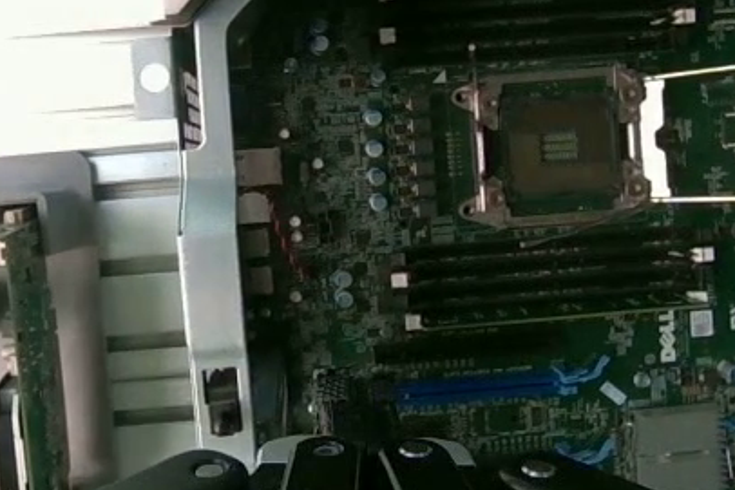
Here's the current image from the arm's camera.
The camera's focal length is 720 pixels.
Question: Hit the motherboard @ (540, 208) from its right side, as seen in the image: would it move toward the picture's middle?
Answer: yes

Question: To shove the CPU socket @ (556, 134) toward the middle of the image, which side of it do you press on, right or left?
Answer: right

